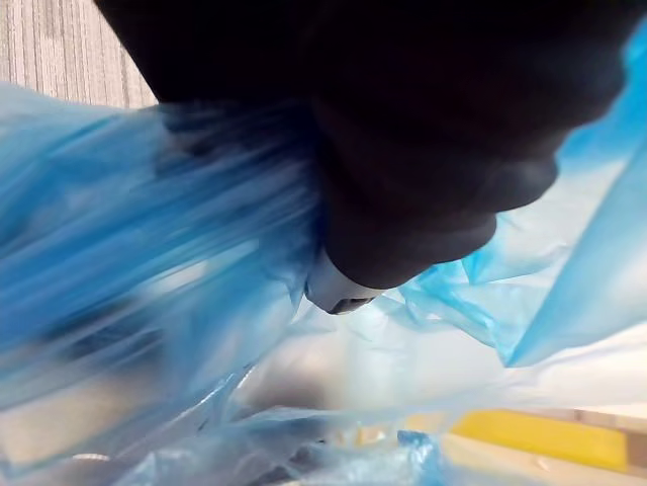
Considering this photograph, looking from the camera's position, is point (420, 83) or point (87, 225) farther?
point (87, 225)

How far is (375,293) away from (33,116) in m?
0.161

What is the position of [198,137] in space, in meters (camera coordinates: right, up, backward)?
(-0.057, 0.049, -0.132)

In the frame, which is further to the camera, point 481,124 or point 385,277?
point 385,277

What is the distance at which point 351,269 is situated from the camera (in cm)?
9.5

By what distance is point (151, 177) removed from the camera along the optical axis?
0.139m

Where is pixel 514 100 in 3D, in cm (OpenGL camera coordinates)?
(3.6, 3.0, -6.1)

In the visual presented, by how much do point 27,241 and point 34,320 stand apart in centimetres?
3.8

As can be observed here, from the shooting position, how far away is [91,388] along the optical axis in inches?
6.45

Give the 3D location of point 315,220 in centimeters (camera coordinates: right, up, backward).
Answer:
(-0.5, 1.0, -10.1)

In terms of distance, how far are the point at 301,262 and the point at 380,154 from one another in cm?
4.7

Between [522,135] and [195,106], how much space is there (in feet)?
0.382

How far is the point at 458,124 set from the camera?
2.71 inches

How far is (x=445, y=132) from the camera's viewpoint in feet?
0.234

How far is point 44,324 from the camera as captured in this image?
0.482 feet

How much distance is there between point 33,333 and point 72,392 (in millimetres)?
39

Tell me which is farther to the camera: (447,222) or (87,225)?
(87,225)

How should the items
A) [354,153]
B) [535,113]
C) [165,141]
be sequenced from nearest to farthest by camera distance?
[535,113], [354,153], [165,141]

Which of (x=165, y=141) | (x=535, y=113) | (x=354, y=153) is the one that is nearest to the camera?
(x=535, y=113)

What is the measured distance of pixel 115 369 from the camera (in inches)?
6.49

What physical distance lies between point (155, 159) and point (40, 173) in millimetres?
54

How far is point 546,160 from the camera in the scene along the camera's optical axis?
0.073 metres

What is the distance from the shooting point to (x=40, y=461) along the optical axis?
155mm
